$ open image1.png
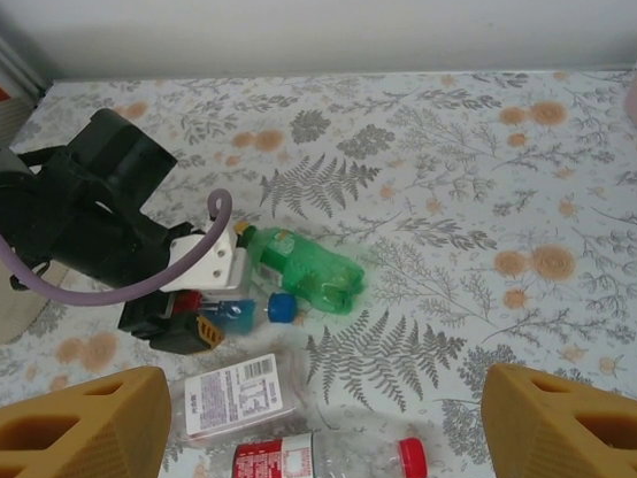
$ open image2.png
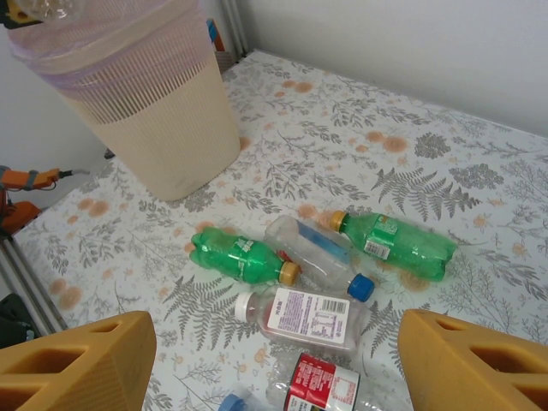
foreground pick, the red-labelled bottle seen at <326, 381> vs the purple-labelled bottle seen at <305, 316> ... red-labelled bottle
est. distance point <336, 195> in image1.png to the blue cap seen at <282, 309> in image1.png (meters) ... 0.166
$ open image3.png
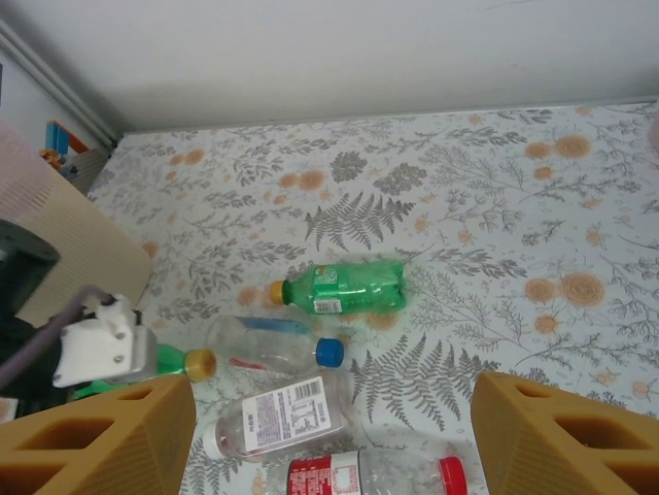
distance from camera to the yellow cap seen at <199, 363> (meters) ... 0.417
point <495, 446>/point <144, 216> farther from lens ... point <144, 216>
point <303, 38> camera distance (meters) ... 0.621
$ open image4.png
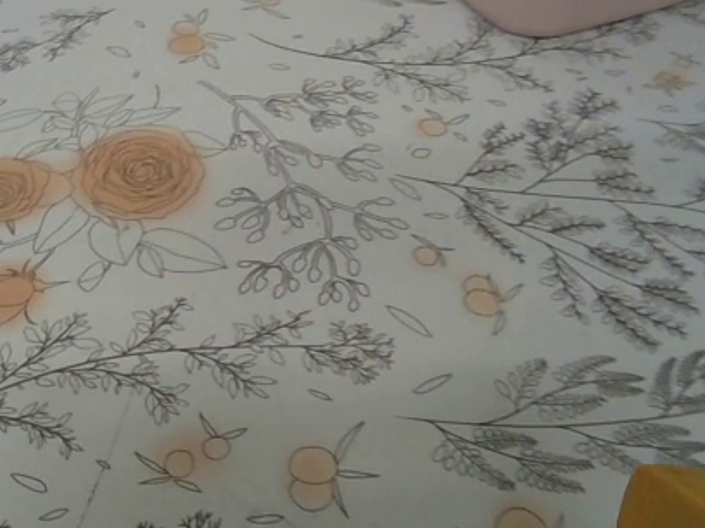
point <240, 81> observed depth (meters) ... 0.233
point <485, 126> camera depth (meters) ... 0.234
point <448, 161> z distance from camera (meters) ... 0.222
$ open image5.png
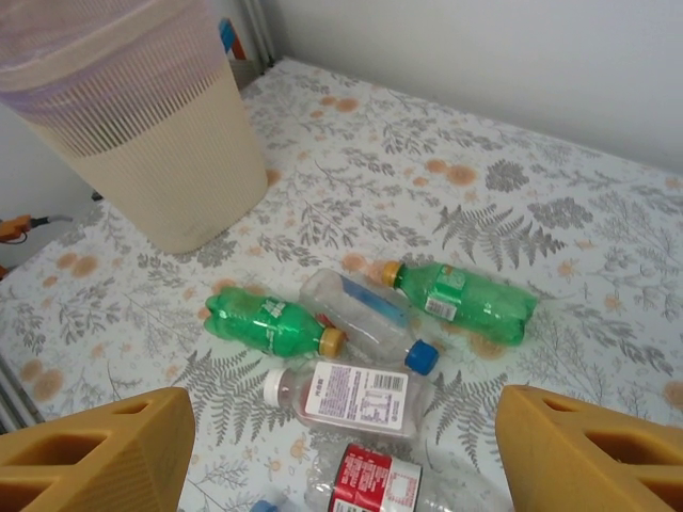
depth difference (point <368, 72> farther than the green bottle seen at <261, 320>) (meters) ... 0.370
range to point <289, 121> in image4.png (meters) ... 0.224
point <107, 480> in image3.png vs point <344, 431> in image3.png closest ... point <107, 480> in image3.png
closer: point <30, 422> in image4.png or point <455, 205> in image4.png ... point <30, 422> in image4.png
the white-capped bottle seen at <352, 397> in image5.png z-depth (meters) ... 0.400
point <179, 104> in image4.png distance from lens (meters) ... 0.222
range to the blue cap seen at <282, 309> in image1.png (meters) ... 0.463
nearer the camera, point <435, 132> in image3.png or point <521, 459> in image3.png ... point <521, 459> in image3.png
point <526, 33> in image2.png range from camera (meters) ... 0.503
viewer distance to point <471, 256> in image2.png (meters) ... 0.449
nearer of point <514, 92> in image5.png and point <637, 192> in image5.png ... point <637, 192> in image5.png
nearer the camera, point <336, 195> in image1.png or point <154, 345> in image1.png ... point <154, 345> in image1.png
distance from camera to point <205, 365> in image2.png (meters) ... 0.437
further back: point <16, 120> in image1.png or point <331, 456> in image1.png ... point <16, 120> in image1.png
